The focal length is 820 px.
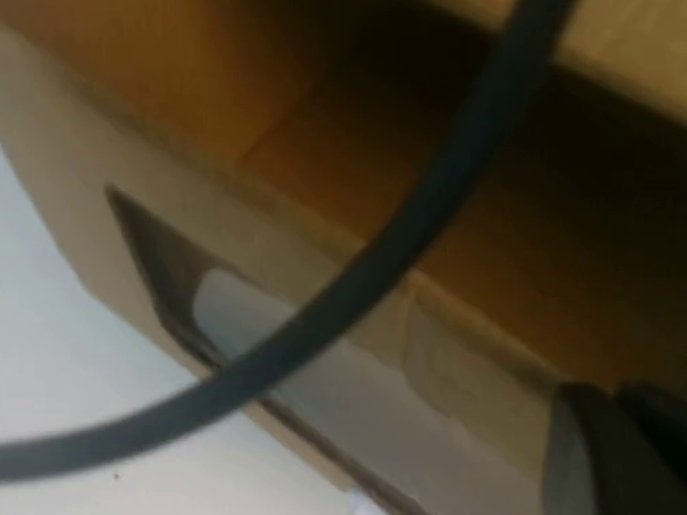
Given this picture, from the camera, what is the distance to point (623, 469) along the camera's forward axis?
7.7 cm

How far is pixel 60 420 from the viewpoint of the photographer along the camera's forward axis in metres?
0.428

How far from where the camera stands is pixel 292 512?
398 millimetres

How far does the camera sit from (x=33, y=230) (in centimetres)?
49.7

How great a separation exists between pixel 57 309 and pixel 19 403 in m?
0.059

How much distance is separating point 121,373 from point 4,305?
8.8 cm

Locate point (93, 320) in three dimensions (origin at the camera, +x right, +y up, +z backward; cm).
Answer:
(-14.2, -3.6, -46.1)

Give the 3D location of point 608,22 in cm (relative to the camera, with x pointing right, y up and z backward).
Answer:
(5.5, 4.9, -17.8)

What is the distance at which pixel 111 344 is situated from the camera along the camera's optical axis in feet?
1.483

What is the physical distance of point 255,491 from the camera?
1.327 feet

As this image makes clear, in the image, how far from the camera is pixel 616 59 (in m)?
0.174

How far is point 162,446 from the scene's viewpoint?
41.8 centimetres

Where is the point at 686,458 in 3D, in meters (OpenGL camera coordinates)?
(0.033, -0.019, -0.080)

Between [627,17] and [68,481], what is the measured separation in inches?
13.65

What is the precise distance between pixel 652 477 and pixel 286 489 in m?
0.348

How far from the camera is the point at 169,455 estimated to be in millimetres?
416
